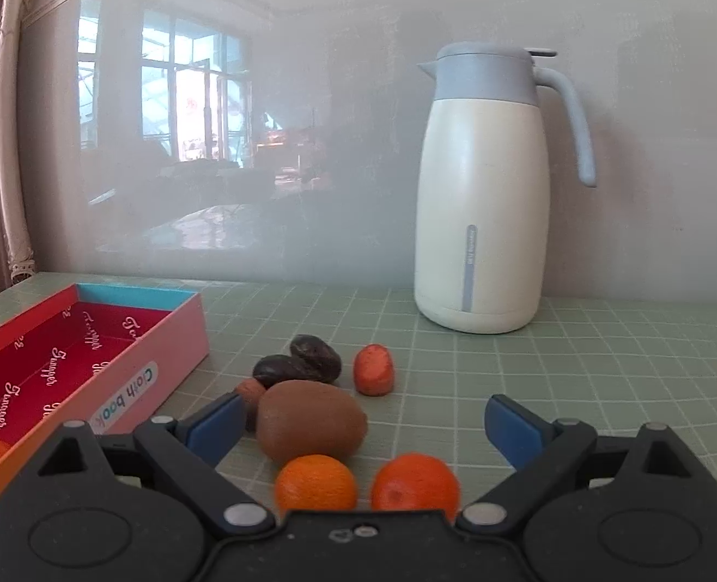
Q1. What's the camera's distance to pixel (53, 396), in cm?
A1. 25 centimeters

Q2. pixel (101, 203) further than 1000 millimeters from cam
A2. no

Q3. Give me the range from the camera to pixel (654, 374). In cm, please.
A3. 27 centimeters

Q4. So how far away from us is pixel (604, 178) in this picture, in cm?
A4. 40 centimeters

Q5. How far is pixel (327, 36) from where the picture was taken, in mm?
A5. 413 millimeters

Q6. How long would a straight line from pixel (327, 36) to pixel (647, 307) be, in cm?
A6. 49 centimeters

